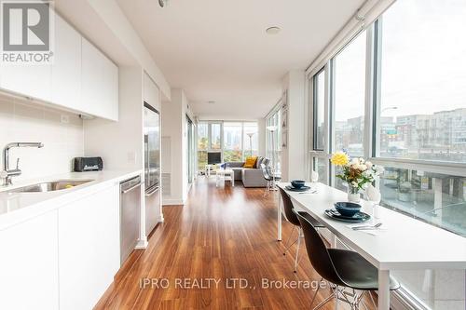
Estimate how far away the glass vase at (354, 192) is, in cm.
194.8
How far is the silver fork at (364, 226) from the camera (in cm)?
141.6
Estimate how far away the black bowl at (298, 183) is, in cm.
274.0
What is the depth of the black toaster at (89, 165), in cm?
263.6
